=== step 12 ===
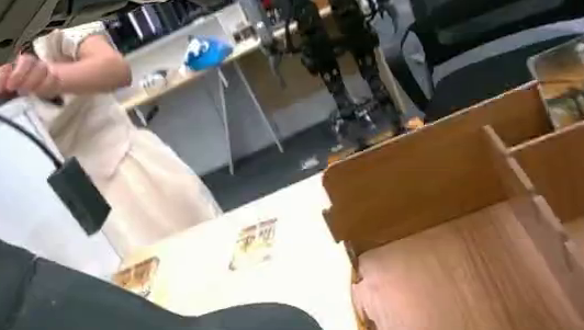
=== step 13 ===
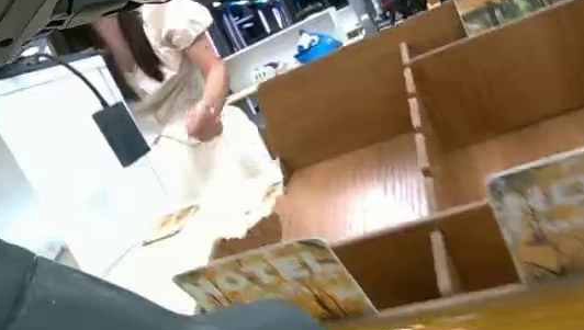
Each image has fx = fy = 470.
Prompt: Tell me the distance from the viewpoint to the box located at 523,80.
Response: I'd estimate 0.231m.

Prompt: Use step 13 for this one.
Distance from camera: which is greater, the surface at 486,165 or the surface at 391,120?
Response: The surface at 391,120 is farther.

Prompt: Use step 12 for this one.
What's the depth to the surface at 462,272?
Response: It's roughly 0.259m from the lens.

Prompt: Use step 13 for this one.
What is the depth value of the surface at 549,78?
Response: Maybe 0.228m.

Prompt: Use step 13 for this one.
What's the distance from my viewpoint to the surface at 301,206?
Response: 0.275m or so.

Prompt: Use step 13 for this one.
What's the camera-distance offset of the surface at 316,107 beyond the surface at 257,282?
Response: It's 0.143m deeper.

